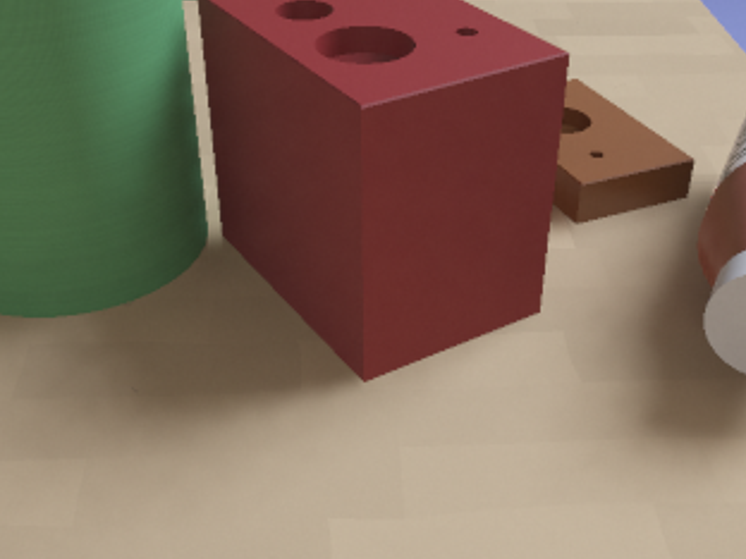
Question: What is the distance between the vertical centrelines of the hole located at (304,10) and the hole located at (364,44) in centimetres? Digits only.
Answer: 2.8

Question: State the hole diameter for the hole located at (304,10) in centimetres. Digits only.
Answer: 1.5

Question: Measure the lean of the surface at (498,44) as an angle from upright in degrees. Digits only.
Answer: 90

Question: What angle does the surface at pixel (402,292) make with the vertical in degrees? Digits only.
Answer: 0

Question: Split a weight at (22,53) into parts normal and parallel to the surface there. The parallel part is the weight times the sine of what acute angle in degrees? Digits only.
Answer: 90

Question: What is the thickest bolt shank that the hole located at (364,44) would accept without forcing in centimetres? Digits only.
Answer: 2.4

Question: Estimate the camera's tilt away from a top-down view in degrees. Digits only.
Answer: 56

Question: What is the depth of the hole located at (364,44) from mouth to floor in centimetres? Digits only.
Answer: 0.7

